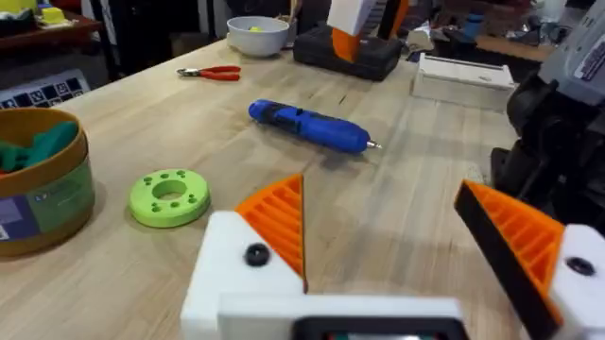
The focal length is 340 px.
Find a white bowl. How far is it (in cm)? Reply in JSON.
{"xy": [257, 43], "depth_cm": 80.6}
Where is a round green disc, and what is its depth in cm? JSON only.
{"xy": [168, 202], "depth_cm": 38.2}
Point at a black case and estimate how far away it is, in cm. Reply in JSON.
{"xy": [374, 64], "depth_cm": 75.8}
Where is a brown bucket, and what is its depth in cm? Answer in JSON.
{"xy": [47, 192], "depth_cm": 31.0}
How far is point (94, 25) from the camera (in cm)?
136.6
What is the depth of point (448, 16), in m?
1.906
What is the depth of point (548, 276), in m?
0.142
